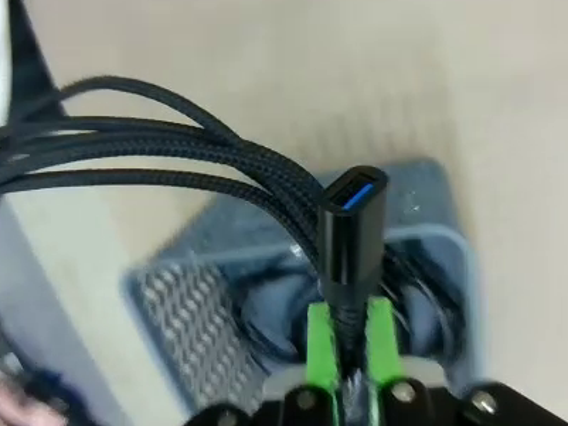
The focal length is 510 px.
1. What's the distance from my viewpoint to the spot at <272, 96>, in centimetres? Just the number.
37.3
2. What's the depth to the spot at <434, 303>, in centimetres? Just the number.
38.8
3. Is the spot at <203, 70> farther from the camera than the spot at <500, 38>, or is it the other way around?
spot at <203, 70>
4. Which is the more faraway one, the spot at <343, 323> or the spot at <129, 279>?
spot at <129, 279>
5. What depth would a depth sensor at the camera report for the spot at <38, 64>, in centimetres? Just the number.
41.4
